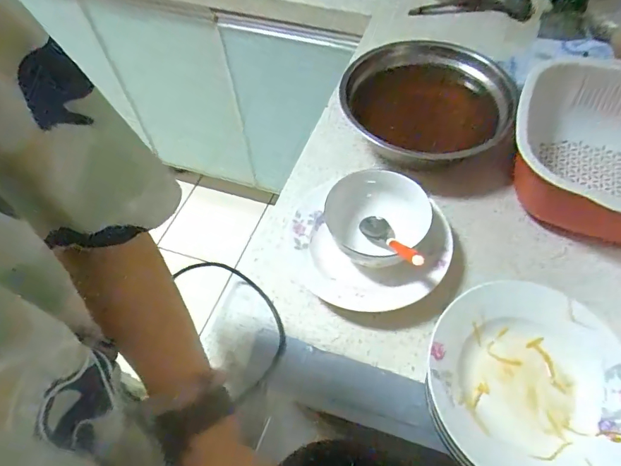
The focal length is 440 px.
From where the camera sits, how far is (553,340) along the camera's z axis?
432 mm

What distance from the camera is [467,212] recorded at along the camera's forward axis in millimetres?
590

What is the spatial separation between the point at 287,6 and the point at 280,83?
0.240 m

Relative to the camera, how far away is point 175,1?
1.107 m

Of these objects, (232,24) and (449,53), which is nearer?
(449,53)

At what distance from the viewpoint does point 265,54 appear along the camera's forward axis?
3.576 ft

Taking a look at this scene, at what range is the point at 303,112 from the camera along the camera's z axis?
1206mm

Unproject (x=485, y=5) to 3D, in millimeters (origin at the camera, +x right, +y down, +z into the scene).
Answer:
(350, -452, 875)

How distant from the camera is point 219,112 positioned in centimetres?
134.4

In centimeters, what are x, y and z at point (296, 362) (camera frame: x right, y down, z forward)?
(-1.5, 14.6, 48.3)

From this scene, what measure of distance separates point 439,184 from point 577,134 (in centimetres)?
21.1

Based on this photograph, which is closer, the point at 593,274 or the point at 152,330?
the point at 152,330

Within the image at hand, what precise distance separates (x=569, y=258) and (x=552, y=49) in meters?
0.423

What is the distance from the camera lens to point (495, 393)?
1.350 ft

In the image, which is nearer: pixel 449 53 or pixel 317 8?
pixel 449 53

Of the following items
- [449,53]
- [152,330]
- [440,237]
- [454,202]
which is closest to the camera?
[152,330]

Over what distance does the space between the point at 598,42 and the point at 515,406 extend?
639 millimetres

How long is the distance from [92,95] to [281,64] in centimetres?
92.5

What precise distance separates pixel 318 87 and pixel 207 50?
317 mm

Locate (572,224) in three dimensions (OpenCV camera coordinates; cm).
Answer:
(34.1, -1.1, 55.2)

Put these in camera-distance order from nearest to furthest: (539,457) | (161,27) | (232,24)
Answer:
1. (539,457)
2. (232,24)
3. (161,27)

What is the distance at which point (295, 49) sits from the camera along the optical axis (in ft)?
3.380

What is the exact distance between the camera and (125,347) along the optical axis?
319 mm
